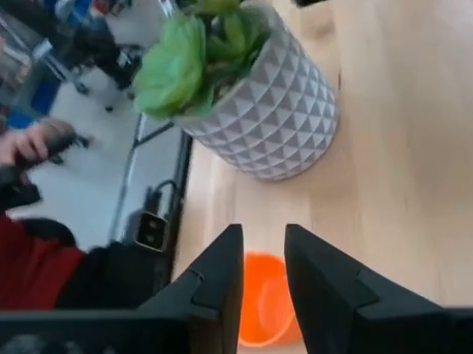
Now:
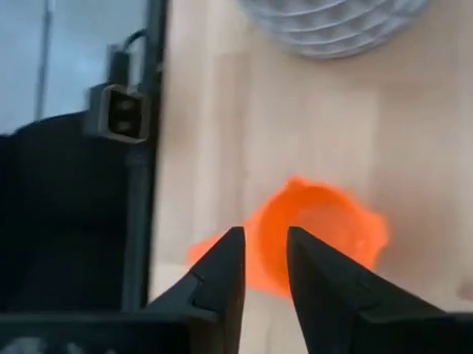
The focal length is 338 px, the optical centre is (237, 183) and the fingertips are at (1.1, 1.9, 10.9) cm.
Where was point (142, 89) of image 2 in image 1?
[168, 216]
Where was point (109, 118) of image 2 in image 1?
[140, 231]
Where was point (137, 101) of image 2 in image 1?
[162, 222]
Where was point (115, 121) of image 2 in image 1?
[144, 234]
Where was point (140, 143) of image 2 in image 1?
[163, 253]
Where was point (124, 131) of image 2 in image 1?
[151, 243]
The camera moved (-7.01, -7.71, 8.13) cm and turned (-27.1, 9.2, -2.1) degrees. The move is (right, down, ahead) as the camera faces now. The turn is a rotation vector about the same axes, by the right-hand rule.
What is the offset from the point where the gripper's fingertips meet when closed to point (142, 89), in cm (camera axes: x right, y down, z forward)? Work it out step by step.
Match in image 1: (168, 216)
Lens distortion: small
With the camera's turn undone = (168, 216) rotated by (27.1, -9.2, 2.1) degrees = (102, 43)
Disparity in y = 43 − 89 = -46 px
Pixels from centre = 43 − 183 = -140 px
Depth = (focal length × move down − pixels from centre × move ahead) ÷ disparity = (338 × (-7.71) − (-140) × 8.13) ÷ (-46) = (-2605.98 − (-1138.2)) ÷ (-46) = -1467.78 ÷ (-46) = 31.9 cm
Right of the camera = (x − centre x) × depth ÷ focal length = (142 − 237) × 31.9 ÷ 338 = -9.0 cm
Down from the camera = (y − centre y) × depth ÷ focal length = (89 − 183) × 31.9 ÷ 338 = -8.9 cm
Offset = (right, down, depth) − fingertips = (-9.0, -8.9, 31.9) − (1.1, 1.9, 10.9) = (-10.1, -10.8, 21.0) cm
If I closed now, would that point be between the fingertips? no
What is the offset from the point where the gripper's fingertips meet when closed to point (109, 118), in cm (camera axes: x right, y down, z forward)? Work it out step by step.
Match in image 1: (140, 231)
Lens distortion: small
With the camera's turn undone = (140, 231) rotated by (27.1, -9.2, 2.1) degrees = (71, 59)
Disparity in y = 59 − 118 = -59 px
Pixels from centre = 59 − 183 = -124 px
Depth = (focal length × move down − pixels from centre × move ahead) ÷ disparity = (338 × (-7.71) − (-124) × 8.13) ÷ (-59) = (-2605.98 − (-1008.12)) ÷ (-59) = -1597.86 ÷ (-59) = 27.1 cm
Right of the camera = (x − centre x) × depth ÷ focal length = (109 − 237) × 27.1 ÷ 338 = -10.3 cm
Down from the camera = (y − centre y) × depth ÷ focal length = (118 − 183) × 27.1 ÷ 338 = -5.2 cm
Offset = (right, down, depth) − fingertips = (-10.3, -5.2, 27.1) − (1.1, 1.9, 10.9) = (-11.4, -7.1, 16.2) cm
If I closed now, would that point be between the fingertips? no
